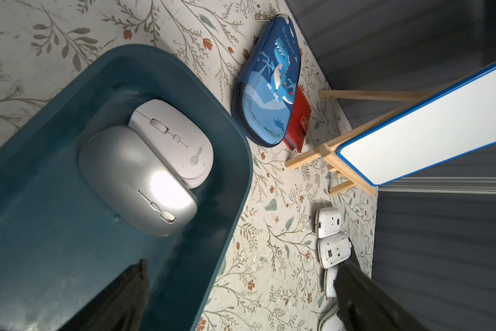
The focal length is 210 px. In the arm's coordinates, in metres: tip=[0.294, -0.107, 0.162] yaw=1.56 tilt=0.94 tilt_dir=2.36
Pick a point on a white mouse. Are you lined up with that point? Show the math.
White mouse: pixel (173, 141)
Spot straight below the gripper: (133, 231)
Gap right in the picture ≈ 0.022 m
Gap up in the picture ≈ 0.080 m
Picture right, in the arm's axes = (cos(yaw), sin(yaw)) = (cos(1.56), sin(1.56)) = (0.011, 1.000)
Picture up, in the arm's axes = (-sin(yaw), cos(yaw)) = (-1.000, 0.011)
Move = gap right · picture right + gap up · picture up = 0.022 · (0.011, 1.000) + 0.080 · (-1.000, 0.011) = (-0.080, 0.023) m
Target = tip + move = (0.294, -0.107) + (-0.080, 0.023) = (0.214, -0.084) m
Length of the move = √((-0.080)² + 0.023²) = 0.083 m
Lined up (within 0.02 m)? 0.083 ≥ 0.02, so no
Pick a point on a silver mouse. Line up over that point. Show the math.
Silver mouse: pixel (137, 180)
Spot straight below the gripper: (133, 231)
Gap right in the picture ≈ -0.011 m
Gap up in the picture ≈ 0.044 m
Picture right, in the arm's axes = (cos(yaw), sin(yaw)) = (cos(1.56), sin(1.56)) = (0.011, 1.000)
Picture up, in the arm's axes = (-sin(yaw), cos(yaw)) = (-1.000, 0.011)
Move = gap right · picture right + gap up · picture up = -0.011 · (0.011, 1.000) + 0.044 · (-1.000, 0.011) = (-0.044, -0.011) m
Target = tip + move = (0.294, -0.107) + (-0.044, -0.011) = (0.250, -0.118) m
Length of the move = √((-0.044)² + (-0.011)²) = 0.045 m
Lined up already (within 0.02 m)? 0.045 ≥ 0.02, so no
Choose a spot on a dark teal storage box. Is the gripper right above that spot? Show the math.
Dark teal storage box: pixel (22, 228)
Spot straight below the gripper: (133, 231)
Gap right in the picture ≈ -0.075 m
Gap up in the picture ≈ 0.011 m
Picture right, in the arm's axes = (cos(yaw), sin(yaw)) = (cos(1.56), sin(1.56)) = (0.011, 1.000)
Picture up, in the arm's axes = (-sin(yaw), cos(yaw)) = (-1.000, 0.011)
Move = gap right · picture right + gap up · picture up = -0.075 · (0.011, 1.000) + 0.011 · (-1.000, 0.011) = (-0.012, -0.075) m
Target = tip + move = (0.294, -0.107) + (-0.012, -0.075) = (0.282, -0.182) m
Length of the move = √((-0.012)² + (-0.075)²) = 0.076 m
Lined up (within 0.02 m)? 0.076 ≥ 0.02, so no
